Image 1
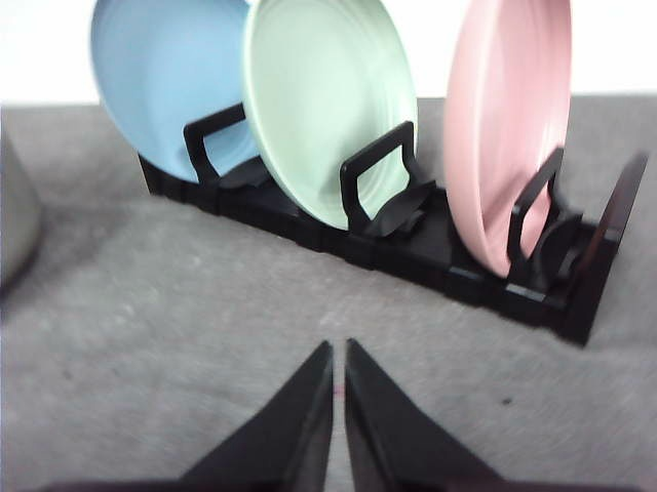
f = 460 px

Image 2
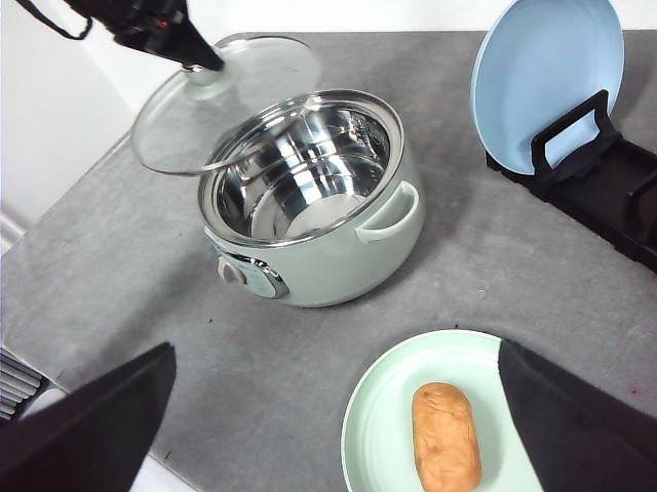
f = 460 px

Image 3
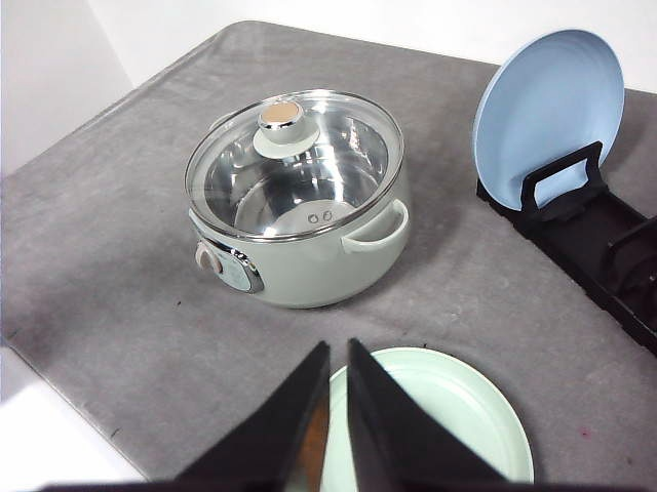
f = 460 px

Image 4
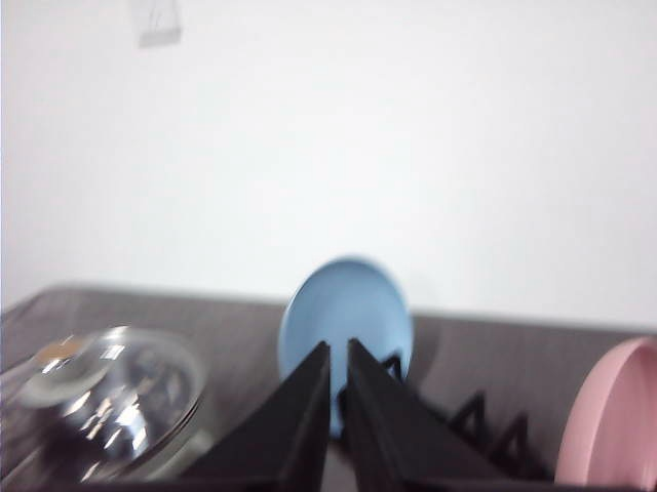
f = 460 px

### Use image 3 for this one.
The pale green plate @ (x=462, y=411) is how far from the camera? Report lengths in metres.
Its depth is about 0.431 meters.

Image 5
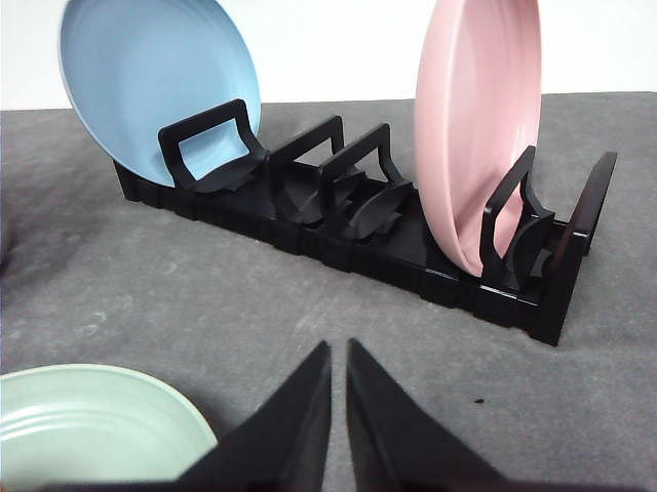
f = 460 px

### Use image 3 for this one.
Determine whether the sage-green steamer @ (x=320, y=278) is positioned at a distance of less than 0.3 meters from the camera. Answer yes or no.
No

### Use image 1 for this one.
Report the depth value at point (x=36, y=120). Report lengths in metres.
Depth: 0.673 meters.

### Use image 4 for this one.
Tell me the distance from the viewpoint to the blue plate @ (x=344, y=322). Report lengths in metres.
0.569 meters from the camera.

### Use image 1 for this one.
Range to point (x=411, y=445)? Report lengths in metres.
Looks like 0.069 meters.

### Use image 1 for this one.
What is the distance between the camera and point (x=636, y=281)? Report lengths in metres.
It's 0.320 meters away.

